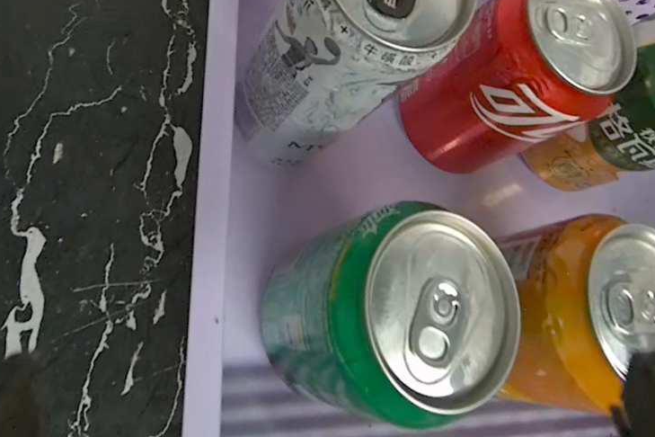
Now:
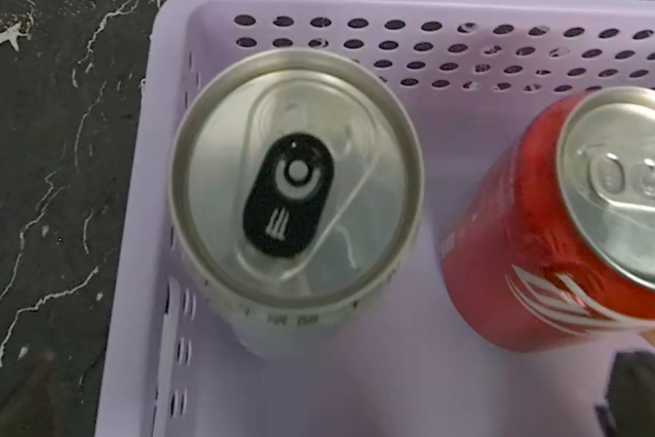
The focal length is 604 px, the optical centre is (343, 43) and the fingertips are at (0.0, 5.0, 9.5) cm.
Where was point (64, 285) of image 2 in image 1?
[92, 97]
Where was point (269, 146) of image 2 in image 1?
out of view
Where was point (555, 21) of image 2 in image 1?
out of view
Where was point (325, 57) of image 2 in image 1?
out of view
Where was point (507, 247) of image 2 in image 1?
[476, 74]
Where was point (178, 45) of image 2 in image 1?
out of view
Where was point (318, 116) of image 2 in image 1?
out of view
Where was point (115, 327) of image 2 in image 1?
[207, 102]
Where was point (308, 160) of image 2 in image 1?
out of view
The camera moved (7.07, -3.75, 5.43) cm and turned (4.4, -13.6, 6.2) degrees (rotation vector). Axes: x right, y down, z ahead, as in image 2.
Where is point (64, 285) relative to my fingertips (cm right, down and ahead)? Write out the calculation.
Match in image 1: (92, 97)
Lens distortion: small
Corrected for the turn = (92, 97) rotated by (-4.4, 13.6, -6.2) degrees = (255, 157)
Disparity in x = 255 − 64 = 191 px
Pixels from centre = 255 − 343 = -88 px
Depth = (focal length × move right − pixels from centre × move ahead) ÷ disparity = (604 × 7.07 − (-88) × 5.43) ÷ 191 = (4270.28 − (-477.84)) ÷ 191 = 4748.12 ÷ 191 = 24.9 cm
Right of the camera ≈ -11.5 cm
Down from the camera ≈ 9.4 cm
Offset = (right, down, depth) − fingertips = (-11.5, 9.4, 24.9) − (0.0, 5.0, 9.5) = (-11.5, 4.4, 15.4) cm
Would the fingertips close on that exact spot? no
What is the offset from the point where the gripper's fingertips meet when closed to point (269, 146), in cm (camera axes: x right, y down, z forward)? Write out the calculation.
Match in image 1: out of view, so can't triangulate
Depth ≈ 13.1 cm
Right of the camera = (x − centre x) × depth ÷ focal length = (269 − 343) × 13.1 ÷ 604 = -1.6 cm
Down from the camera = (y − centre y) × depth ÷ focal length = (146 − 43) × 13.1 ÷ 604 = 2.2 cm
Offset = (right, down, depth) − fingertips = (-1.6, 2.2, 13.1) − (0.0, 5.0, 9.5) = (-1.6, -2.8, 3.6) cm
Would the fingertips close on that exact spot? no
